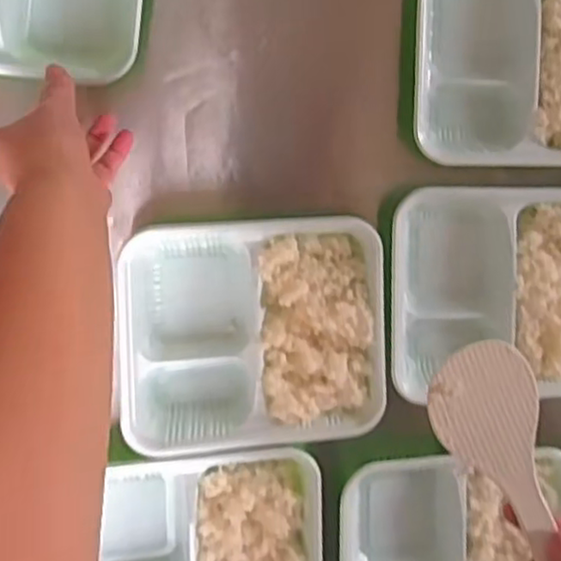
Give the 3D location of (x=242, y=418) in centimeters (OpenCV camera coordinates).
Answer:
(-2.8, 11.2, 61.2)

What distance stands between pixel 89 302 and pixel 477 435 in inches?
9.47

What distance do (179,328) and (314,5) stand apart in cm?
40.4

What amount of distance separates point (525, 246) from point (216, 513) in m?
0.351

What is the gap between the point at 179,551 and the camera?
2.156 ft

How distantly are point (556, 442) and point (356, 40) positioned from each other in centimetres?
50.0

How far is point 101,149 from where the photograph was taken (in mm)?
526

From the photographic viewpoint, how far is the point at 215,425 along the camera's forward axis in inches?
24.11

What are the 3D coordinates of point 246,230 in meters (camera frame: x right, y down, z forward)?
(-0.027, -0.047, 0.588)

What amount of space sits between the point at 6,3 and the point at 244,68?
1.037 feet

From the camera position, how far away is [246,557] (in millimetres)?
630

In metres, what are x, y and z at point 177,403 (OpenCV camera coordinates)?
(-0.083, 0.098, 0.618)

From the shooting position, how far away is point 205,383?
24.06 inches

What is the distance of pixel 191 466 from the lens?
0.627m

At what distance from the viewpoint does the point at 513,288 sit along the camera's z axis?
0.583m

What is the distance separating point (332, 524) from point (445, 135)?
0.353 metres

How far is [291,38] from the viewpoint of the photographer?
768mm

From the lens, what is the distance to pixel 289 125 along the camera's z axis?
0.831 m
